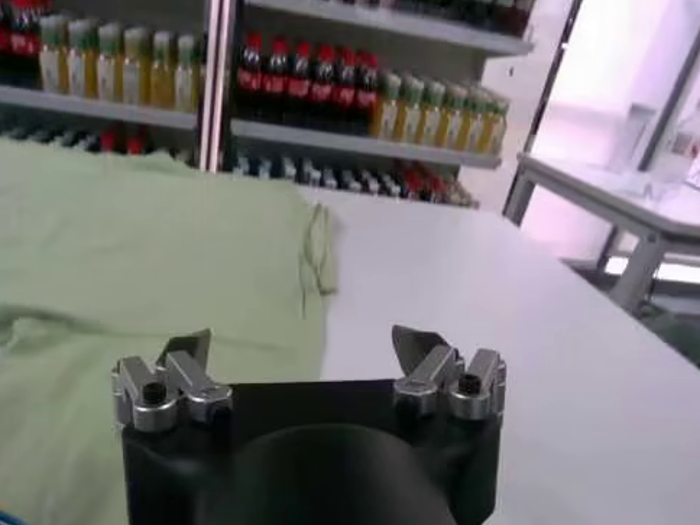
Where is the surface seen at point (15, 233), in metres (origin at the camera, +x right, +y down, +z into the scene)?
(-0.296, -0.026, 0.401)

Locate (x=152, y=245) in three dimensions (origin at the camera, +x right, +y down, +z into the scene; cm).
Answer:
(-18.5, -1.6, 43.6)

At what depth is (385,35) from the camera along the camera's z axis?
1.71 meters

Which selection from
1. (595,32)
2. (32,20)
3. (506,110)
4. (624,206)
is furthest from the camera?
(595,32)

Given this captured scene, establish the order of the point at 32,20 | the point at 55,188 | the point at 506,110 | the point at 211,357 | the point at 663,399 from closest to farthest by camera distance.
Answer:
the point at 211,357, the point at 663,399, the point at 55,188, the point at 32,20, the point at 506,110

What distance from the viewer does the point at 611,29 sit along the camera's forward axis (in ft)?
7.07

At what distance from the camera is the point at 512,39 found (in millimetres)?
1493

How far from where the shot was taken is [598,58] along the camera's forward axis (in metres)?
2.20

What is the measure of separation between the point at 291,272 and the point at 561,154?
7.472 feet

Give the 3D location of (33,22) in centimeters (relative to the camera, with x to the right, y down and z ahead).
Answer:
(-85.8, -65.2, 123.5)

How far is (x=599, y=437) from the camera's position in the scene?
32.7 centimetres

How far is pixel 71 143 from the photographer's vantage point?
1416 millimetres

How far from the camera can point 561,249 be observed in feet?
8.64

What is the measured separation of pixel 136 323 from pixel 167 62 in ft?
4.08

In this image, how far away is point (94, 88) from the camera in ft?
4.35

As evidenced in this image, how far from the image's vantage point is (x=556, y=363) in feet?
1.31

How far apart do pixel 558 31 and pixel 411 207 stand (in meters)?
1.25

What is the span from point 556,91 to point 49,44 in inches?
79.76

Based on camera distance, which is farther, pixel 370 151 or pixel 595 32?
pixel 595 32

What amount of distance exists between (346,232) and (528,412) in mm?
297

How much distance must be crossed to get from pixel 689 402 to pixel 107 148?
149.0 cm

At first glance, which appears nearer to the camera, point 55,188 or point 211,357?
point 211,357

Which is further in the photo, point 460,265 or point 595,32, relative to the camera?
point 595,32
